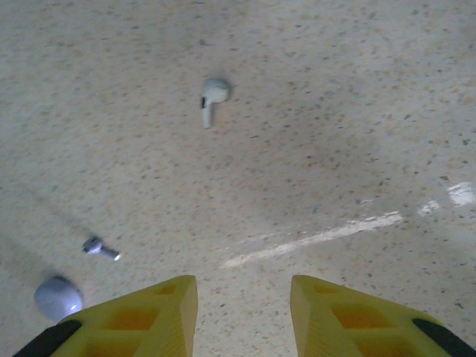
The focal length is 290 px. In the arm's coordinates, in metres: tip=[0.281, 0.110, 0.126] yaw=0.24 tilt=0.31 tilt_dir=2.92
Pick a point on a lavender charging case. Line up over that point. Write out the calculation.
Lavender charging case: at (58, 296)
Going straight down, the gripper lands at: (289, 179)
Offset right in the picture ≈ -0.222 m
Offset up in the picture ≈ -0.137 m
Picture right, in the arm's axes = (cos(yaw), sin(yaw)) = (cos(0.24), sin(0.24)) = (0.971, 0.238)
Picture up, in the arm's axes = (-sin(yaw), cos(yaw)) = (-0.238, 0.971)
Move = offset right · picture right + offset up · picture up = -0.222 · (0.971, 0.238) + (-0.137) · (-0.238, 0.971) = (-0.183, -0.186) m
New position = tip + move = (0.281, 0.110) + (-0.183, -0.186) = (0.098, -0.076) m
Length of the move = √((-0.183)² + (-0.186)²) = 0.261 m
Lined up before moving (within 0.02 m)? 0.261 ≥ 0.02, so no
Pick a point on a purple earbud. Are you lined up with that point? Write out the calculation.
Purple earbud: at (100, 248)
Going straight down, the gripper lands at: (289, 179)
Offset right in the picture ≈ -0.169 m
Offset up in the picture ≈ -0.079 m
Picture right, in the arm's axes = (cos(yaw), sin(yaw)) = (cos(0.24), sin(0.24)) = (0.971, 0.238)
Picture up, in the arm's axes = (-sin(yaw), cos(yaw)) = (-0.238, 0.971)
Move = offset right · picture right + offset up · picture up = -0.169 · (0.971, 0.238) + (-0.079) · (-0.238, 0.971) = (-0.145, -0.117) m
New position = tip + move = (0.281, 0.110) + (-0.145, -0.117) = (0.136, -0.007) m
Length of the move = √((-0.145)² + (-0.117)²) = 0.186 m
Lined up (within 0.02 m)? 0.186 ≥ 0.02, so no
